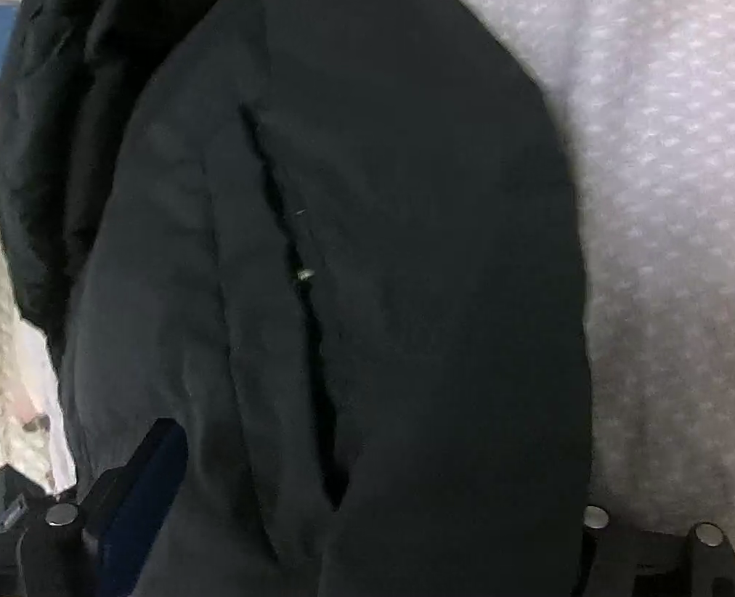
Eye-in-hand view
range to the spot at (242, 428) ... 135 millimeters
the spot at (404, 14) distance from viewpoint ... 116 millimeters
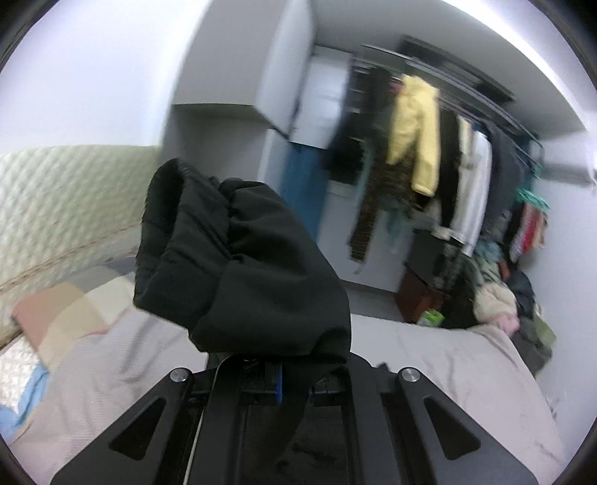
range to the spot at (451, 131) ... 938 millimeters
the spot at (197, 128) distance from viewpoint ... 1147 millimeters
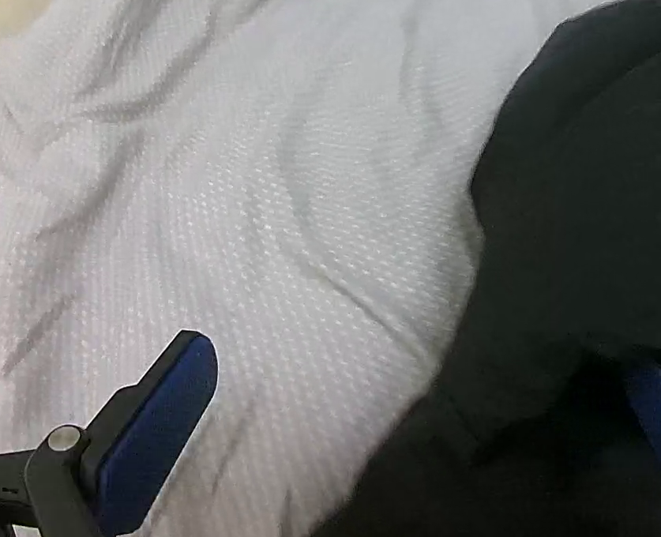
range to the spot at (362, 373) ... 203 millimeters
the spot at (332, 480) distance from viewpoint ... 178 millimeters
